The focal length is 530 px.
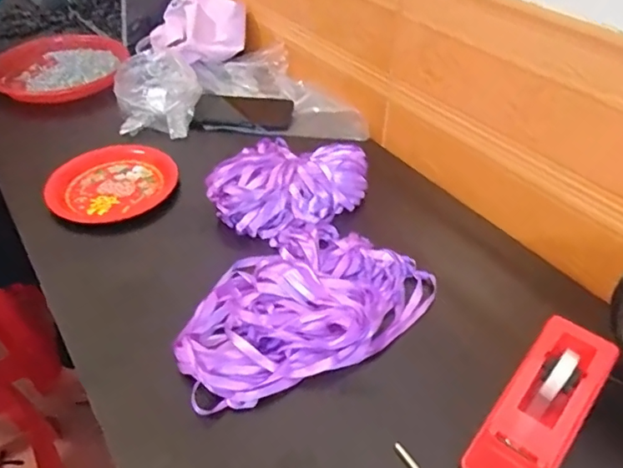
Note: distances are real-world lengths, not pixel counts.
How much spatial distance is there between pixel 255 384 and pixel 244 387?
0.035 ft

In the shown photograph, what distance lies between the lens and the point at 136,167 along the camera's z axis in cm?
76.3

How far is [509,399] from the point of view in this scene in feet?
1.412

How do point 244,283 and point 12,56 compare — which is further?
point 12,56

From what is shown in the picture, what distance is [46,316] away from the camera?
1238mm

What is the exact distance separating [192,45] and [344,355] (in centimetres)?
70.8

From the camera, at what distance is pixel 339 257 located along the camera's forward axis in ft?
1.960

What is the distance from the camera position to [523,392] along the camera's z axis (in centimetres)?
43.1

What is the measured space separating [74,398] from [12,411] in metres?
0.137

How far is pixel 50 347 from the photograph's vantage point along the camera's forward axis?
1.270 m

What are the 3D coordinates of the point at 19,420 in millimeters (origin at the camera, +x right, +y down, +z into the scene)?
(-713, 456, 1288)

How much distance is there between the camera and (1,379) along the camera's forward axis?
1.237 meters

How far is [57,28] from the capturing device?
1.188 m

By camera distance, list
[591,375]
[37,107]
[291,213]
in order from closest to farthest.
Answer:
[591,375] → [291,213] → [37,107]

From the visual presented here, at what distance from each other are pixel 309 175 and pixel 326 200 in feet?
0.126

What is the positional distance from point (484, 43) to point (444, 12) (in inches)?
2.64

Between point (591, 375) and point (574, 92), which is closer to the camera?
point (591, 375)

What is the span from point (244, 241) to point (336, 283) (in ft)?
0.542

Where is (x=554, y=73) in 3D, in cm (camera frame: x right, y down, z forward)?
(24.2, -16.0, 52.6)

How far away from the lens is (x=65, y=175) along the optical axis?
73.2 cm

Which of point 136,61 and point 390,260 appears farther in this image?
point 136,61

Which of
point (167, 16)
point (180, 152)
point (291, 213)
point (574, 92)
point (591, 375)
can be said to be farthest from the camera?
point (167, 16)

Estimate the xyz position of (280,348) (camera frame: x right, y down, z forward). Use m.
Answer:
(-0.030, 0.111, 0.509)
